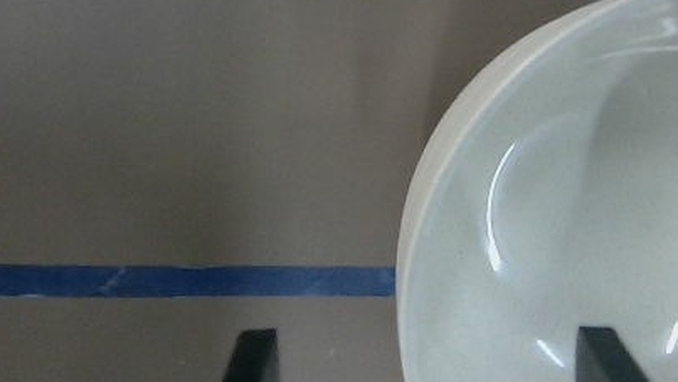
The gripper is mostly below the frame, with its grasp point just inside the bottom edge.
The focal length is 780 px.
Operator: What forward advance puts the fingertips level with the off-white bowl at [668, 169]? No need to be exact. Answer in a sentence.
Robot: Along the tool axis, the off-white bowl at [668, 169] sits beyond the tool tip by 4 in.
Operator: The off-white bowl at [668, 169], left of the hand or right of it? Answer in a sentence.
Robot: Measured against the claw, the off-white bowl at [668, 169] lies right.
